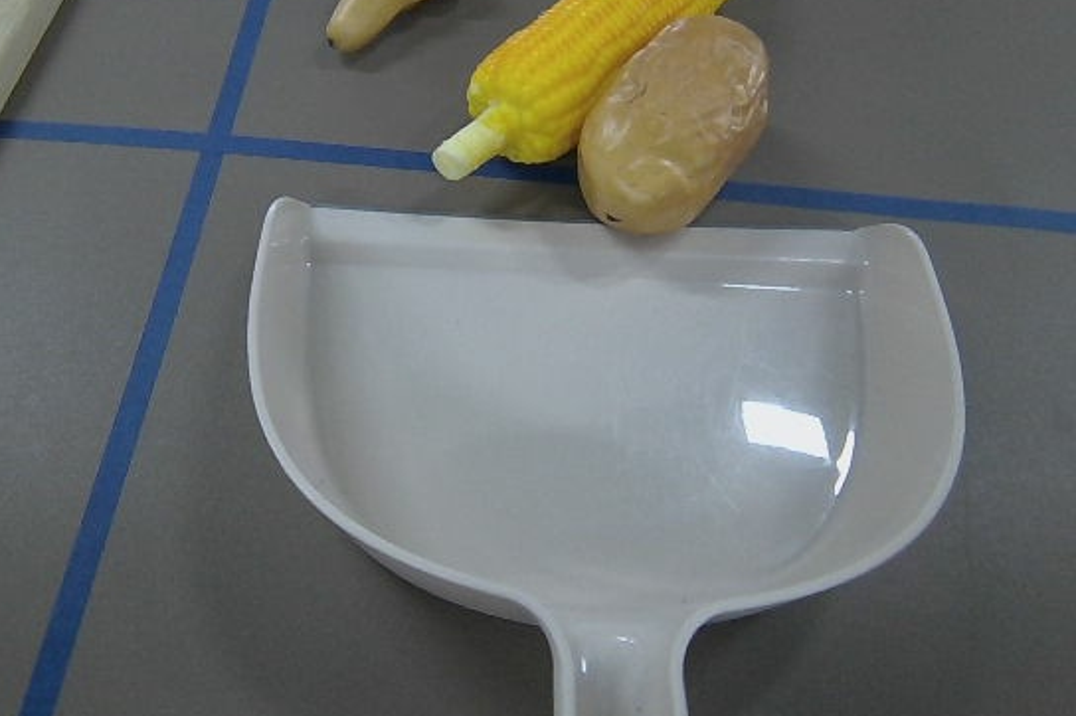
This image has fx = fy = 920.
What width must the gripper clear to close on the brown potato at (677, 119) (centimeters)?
Maybe 5.5 cm.
